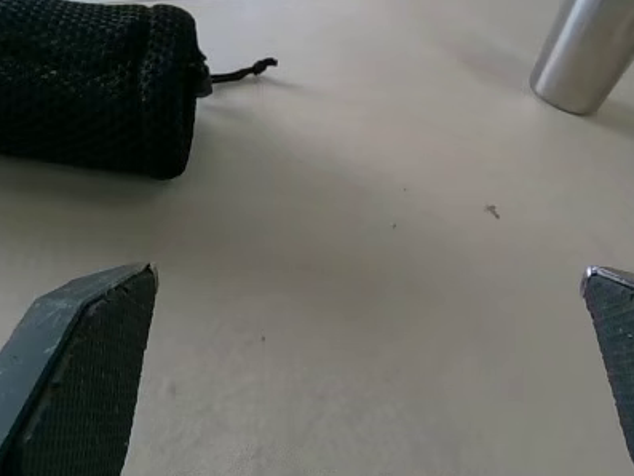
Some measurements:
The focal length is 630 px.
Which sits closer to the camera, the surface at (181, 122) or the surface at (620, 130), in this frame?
surface at (181, 122)
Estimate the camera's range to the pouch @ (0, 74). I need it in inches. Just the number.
7.6
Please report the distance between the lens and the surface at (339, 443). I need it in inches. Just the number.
6.2
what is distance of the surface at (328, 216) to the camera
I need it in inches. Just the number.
8.8
